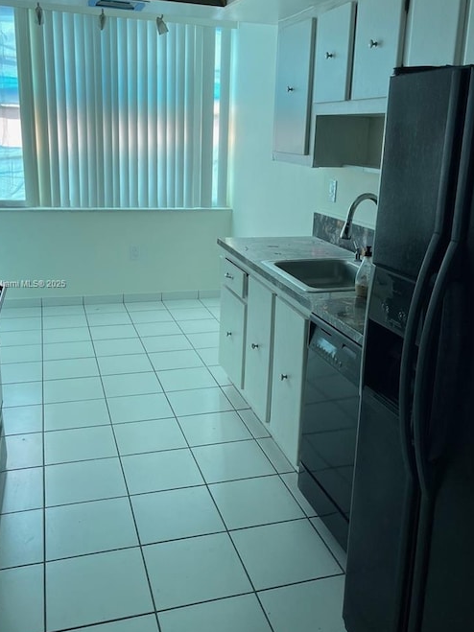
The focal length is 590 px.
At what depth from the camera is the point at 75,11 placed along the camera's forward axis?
435 cm

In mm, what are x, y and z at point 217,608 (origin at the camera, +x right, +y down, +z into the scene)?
(-64, 961, 2004)

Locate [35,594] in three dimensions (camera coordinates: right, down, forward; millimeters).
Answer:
(-674, 927, 2042)

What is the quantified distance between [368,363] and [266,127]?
3.16 meters

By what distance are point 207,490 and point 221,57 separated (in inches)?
151

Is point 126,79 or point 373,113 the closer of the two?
point 373,113

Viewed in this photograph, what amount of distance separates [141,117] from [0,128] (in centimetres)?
113

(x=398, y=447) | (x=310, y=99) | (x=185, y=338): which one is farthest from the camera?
(x=185, y=338)

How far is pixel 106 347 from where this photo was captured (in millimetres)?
4262

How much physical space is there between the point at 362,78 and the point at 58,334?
3.01 m

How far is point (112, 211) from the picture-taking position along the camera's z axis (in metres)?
5.08

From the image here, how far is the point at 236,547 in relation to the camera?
7.52ft

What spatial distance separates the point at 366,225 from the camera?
3.05 m

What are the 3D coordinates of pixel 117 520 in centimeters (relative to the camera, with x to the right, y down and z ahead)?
(-48, 82, 243)

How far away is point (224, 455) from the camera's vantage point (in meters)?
2.91

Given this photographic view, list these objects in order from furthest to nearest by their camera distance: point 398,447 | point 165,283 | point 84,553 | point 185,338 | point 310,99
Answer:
point 165,283
point 185,338
point 310,99
point 84,553
point 398,447

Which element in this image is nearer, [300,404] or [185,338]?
[300,404]

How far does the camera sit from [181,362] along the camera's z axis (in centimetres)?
403

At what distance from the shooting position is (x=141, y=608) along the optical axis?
2.00 meters

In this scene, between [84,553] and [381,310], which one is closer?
[381,310]

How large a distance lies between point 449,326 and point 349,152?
1950mm

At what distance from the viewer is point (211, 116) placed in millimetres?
5109

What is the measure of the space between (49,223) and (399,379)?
4.10 meters
